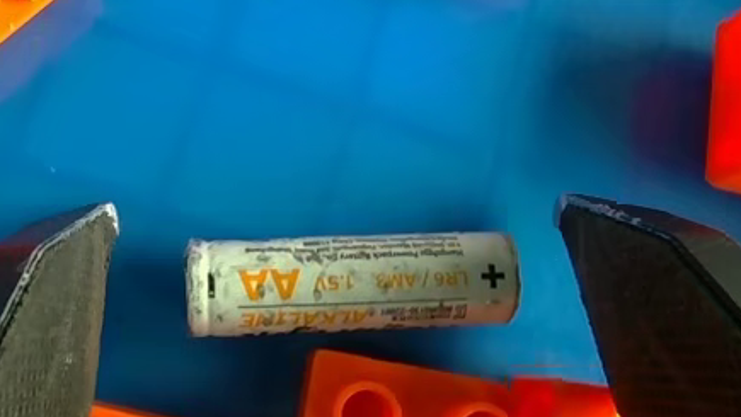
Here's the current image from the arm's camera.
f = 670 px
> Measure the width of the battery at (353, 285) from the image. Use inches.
0.5 inches
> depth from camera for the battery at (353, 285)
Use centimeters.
9.4 centimeters
